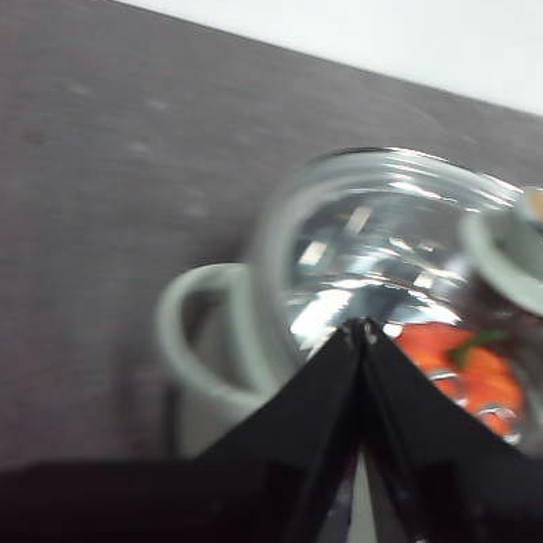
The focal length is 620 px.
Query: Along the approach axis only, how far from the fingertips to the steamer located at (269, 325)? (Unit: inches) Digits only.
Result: 3.9
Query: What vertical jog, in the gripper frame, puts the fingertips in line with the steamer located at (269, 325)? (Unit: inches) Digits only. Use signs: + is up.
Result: -2.2
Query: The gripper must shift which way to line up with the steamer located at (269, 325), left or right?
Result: left
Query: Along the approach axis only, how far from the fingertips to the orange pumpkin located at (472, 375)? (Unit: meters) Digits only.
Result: 0.163
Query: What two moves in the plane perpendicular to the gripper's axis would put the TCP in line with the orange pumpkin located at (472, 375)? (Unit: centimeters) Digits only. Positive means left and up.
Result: (-5.9, -12.3)
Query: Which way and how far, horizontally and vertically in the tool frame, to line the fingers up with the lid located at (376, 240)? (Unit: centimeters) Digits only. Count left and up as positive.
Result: (-1.1, -7.5)
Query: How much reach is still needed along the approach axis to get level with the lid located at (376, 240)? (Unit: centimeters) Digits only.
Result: 23.1
